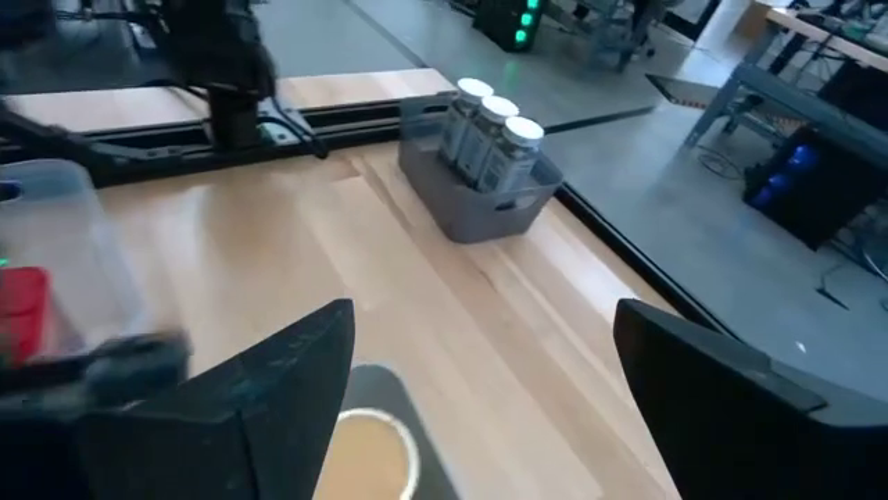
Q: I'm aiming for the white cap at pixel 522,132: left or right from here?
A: Right
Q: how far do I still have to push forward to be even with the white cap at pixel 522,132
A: ~0.432 m
